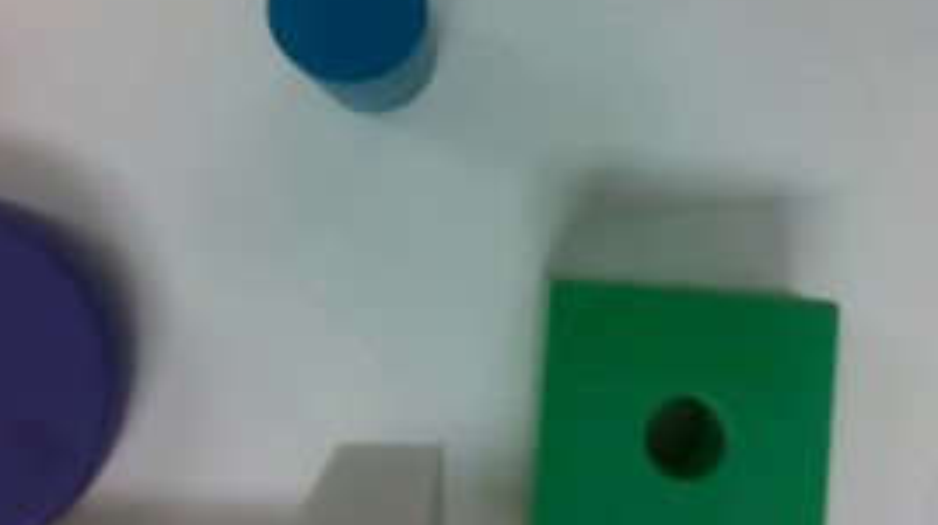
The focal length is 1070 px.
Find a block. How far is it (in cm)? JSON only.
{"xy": [687, 418], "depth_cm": 24.3}
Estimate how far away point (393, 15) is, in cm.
19.3
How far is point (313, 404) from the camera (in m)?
0.25
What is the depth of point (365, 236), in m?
0.25
